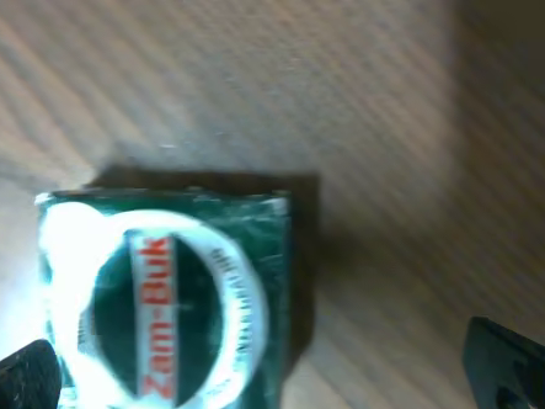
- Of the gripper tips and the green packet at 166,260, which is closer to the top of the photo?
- The green packet at 166,260
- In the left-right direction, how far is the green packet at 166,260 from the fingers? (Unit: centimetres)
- Left: 2.0 centimetres
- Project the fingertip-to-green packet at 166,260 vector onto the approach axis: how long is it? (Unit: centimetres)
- ~1.2 centimetres
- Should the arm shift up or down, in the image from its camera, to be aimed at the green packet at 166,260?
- Up
